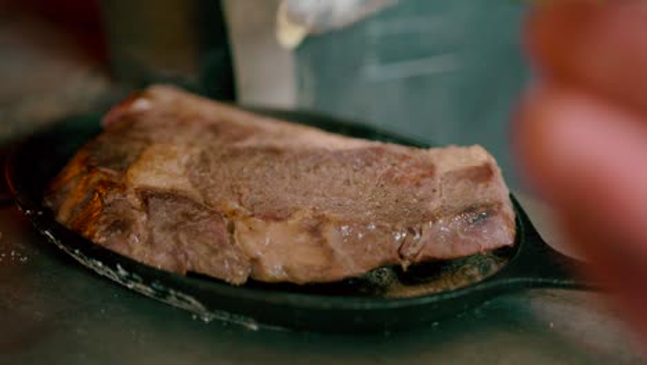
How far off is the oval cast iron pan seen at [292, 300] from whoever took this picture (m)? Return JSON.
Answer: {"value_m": 0.454}
